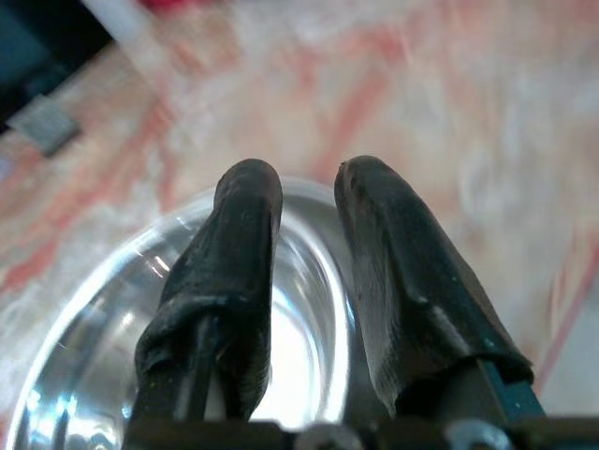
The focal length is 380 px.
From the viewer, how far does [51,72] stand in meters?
0.917

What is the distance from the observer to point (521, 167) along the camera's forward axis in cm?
19.8

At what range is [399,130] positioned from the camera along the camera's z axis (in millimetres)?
255

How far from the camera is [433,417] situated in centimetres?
7.1

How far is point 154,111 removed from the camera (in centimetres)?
46.0

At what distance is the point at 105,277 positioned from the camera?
18.9 cm

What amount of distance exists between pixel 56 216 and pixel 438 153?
0.399 metres

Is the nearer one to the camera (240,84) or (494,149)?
(494,149)

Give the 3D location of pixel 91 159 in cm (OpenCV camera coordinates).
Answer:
(-25.3, -7.4, 45.9)

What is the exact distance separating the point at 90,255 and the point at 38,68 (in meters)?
0.814

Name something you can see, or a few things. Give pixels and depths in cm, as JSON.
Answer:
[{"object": "bowl", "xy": [84, 375], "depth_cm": 17.7}]

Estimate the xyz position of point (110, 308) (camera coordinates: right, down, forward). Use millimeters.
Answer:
(-93, 43, 186)

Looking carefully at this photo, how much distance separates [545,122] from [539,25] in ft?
0.302

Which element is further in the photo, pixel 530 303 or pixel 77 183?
pixel 77 183

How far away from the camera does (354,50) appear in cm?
33.8

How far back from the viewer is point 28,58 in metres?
0.902

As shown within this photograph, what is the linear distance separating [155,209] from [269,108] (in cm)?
13.8

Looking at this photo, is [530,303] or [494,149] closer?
[530,303]
